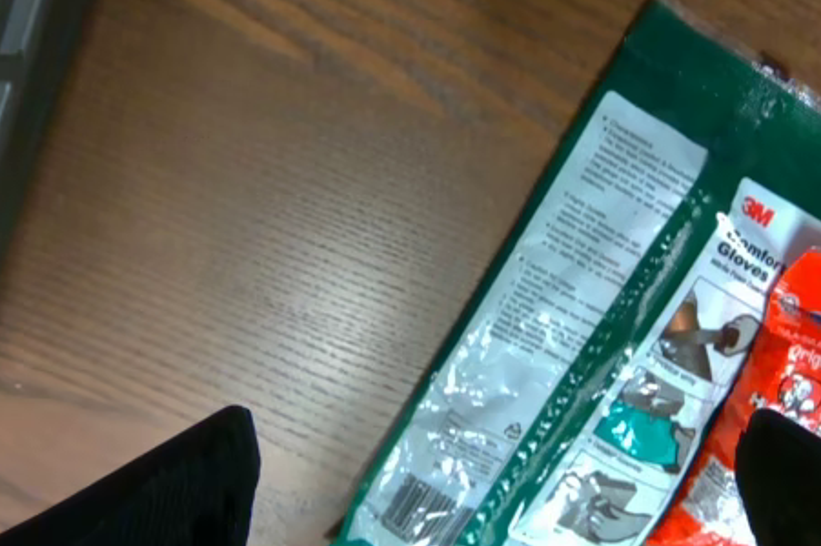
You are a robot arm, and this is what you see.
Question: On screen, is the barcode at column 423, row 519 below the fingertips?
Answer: yes

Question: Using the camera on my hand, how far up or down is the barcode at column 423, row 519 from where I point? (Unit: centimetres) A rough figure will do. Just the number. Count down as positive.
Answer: 17

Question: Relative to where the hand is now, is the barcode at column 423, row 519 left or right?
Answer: left

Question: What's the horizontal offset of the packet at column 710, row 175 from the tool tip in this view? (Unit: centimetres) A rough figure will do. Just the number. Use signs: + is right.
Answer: 9

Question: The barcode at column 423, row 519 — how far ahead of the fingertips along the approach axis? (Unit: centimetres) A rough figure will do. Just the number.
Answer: 12

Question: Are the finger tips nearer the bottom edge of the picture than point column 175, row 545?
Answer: no

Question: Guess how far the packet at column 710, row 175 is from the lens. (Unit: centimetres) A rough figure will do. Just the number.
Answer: 25

